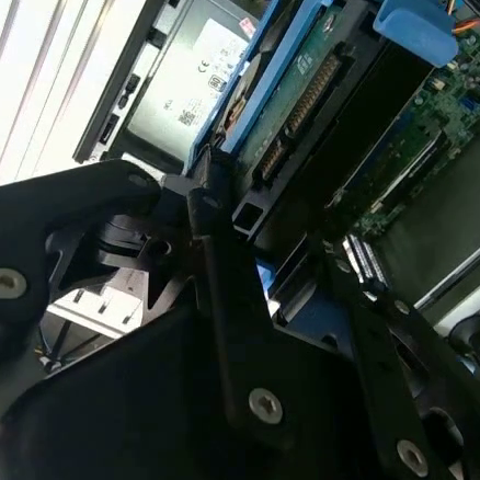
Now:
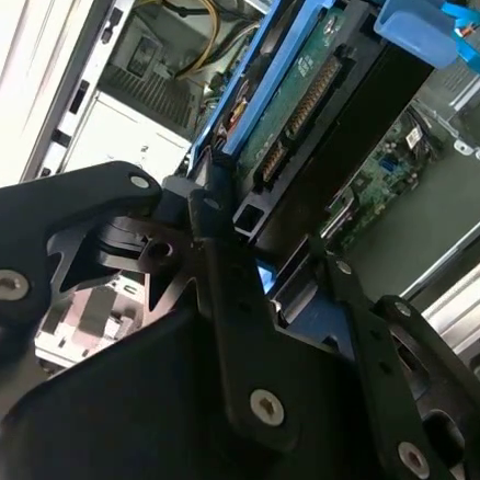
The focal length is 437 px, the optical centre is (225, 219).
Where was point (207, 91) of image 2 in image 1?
hidden
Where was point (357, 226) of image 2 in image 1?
[429, 174]
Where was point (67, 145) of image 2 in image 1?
[161, 48]
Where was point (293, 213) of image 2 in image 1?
moved
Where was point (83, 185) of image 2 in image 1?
on the gripper
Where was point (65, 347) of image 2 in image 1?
[105, 313]
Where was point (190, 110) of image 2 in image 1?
hidden
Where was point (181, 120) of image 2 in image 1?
hidden
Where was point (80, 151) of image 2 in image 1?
[172, 58]
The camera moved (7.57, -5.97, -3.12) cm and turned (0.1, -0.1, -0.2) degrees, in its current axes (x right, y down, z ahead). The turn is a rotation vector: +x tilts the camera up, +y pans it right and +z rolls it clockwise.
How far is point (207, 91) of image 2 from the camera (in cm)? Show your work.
In image 1: hidden, so can't triangulate
Depth by eye: about 45.0 cm
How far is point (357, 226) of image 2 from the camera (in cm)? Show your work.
In image 1: (429, 174)
Lens distortion: small
With the camera's turn undone = (429, 174) rotated by (-0.1, 0.1, 0.2) degrees = (430, 175)
Disparity in x = 430 - 357 = 73 px
Pixels from centre = 430 - 225 = 205 px
Depth = (focal length * move right - pixels from centre * move ahead) / disparity = (437 * 7.57 - 205 * (-3.12)) / 73 = (3308.09 - (-639.6)) / 73 = 3947.69 / 73 = 54.1 cm
